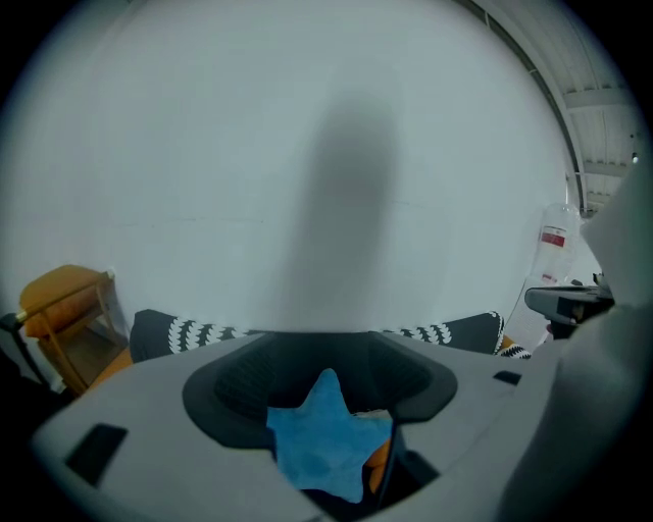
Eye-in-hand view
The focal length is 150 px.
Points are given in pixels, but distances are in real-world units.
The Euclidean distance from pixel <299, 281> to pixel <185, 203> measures 351 millimetres.
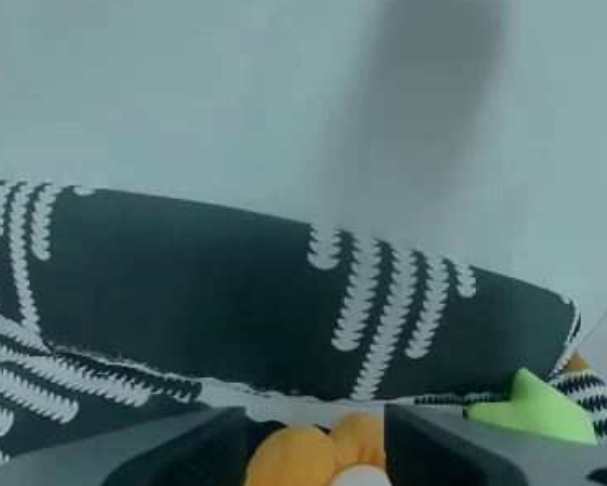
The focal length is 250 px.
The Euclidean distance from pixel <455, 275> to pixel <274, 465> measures 419 millimetres.
